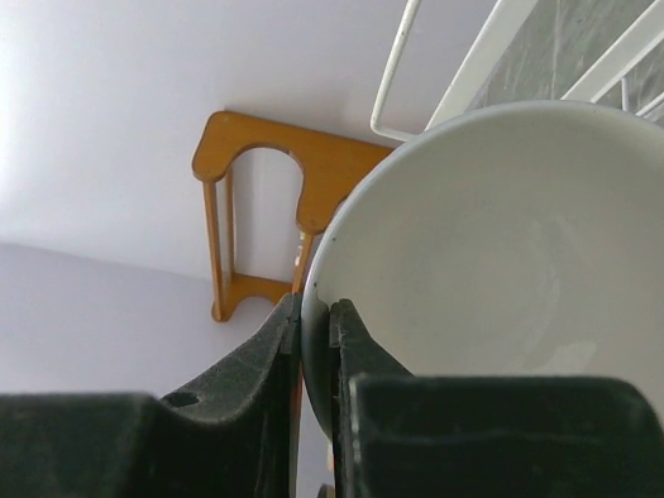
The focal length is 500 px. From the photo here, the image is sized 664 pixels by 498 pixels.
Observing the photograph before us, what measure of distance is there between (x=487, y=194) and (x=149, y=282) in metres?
0.99

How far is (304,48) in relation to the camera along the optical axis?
0.53 meters

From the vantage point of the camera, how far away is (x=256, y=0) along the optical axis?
0.49 m

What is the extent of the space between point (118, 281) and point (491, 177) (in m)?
1.02

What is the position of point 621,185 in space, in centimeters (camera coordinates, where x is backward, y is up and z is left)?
(-13.8, 1.8, -8.2)

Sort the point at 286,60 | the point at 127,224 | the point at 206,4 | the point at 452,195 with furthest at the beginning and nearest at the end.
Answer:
1. the point at 127,224
2. the point at 286,60
3. the point at 206,4
4. the point at 452,195

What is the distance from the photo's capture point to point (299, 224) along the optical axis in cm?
58.1

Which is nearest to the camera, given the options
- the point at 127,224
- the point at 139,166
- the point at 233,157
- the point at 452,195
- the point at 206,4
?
the point at 452,195

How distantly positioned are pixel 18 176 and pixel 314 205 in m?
0.53

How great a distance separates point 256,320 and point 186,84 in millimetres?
567

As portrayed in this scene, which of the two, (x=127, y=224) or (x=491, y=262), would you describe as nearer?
(x=491, y=262)

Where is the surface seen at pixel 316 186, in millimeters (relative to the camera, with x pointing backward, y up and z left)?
(-607, 76, 18)

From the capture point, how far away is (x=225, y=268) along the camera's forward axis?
0.92 m

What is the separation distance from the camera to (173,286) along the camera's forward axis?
1.05m

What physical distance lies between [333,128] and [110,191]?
16.25 inches

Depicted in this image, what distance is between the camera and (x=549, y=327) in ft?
0.53

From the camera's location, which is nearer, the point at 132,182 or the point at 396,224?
the point at 396,224

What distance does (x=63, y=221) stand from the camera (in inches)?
36.36

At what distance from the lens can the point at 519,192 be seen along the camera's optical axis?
147mm

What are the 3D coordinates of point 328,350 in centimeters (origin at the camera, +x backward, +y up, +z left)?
(-10.0, -2.0, 0.1)

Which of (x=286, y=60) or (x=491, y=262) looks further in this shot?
(x=286, y=60)

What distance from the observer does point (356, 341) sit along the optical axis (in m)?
0.10

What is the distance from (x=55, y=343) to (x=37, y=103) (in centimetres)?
50.6
